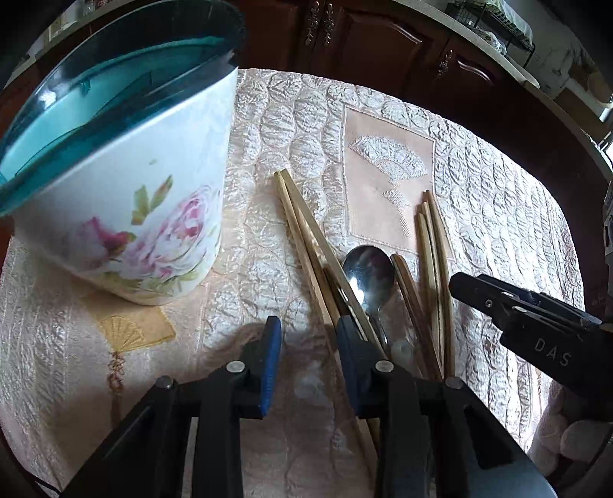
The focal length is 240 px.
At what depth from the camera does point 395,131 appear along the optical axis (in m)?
0.190

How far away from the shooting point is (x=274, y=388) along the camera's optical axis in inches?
4.38

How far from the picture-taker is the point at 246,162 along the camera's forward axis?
174 millimetres

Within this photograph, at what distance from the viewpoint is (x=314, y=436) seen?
102 millimetres

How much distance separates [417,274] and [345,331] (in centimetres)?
8.6

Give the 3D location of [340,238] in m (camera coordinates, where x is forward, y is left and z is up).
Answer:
(0.159, -0.023, 0.017)

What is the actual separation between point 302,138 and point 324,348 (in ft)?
0.547

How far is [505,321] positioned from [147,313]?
0.209 meters

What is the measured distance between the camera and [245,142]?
6.92 inches

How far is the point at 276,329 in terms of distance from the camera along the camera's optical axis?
0.356 ft

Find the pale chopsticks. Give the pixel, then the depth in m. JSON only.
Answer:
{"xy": [306, 238], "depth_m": 0.151}

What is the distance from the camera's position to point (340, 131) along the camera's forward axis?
187mm

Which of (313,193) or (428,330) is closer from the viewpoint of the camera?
(428,330)

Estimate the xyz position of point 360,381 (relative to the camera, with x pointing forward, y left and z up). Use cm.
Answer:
(7.5, -1.9, -4.2)

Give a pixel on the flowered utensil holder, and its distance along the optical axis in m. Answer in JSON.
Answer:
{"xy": [127, 199], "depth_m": 0.045}

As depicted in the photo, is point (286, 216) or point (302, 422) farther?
point (286, 216)

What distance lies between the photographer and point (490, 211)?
0.211 metres

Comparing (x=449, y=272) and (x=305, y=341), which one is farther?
(x=449, y=272)

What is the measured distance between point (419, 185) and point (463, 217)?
0.059 metres

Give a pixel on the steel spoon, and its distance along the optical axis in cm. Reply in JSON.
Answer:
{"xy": [369, 274], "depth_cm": 14.1}
